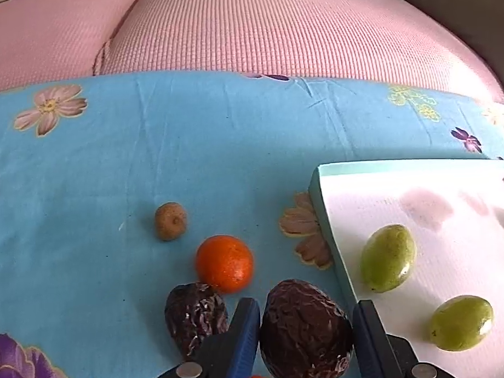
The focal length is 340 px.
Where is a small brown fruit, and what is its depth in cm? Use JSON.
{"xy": [170, 219], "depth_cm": 22.2}
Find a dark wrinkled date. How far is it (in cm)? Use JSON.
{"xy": [194, 306], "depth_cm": 18.1}
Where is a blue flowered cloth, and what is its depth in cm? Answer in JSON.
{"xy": [17, 276], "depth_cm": 17.9}
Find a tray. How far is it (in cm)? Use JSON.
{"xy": [468, 212], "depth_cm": 31.4}
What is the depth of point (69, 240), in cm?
20.7
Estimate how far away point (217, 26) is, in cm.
42.3
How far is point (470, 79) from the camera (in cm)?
53.7
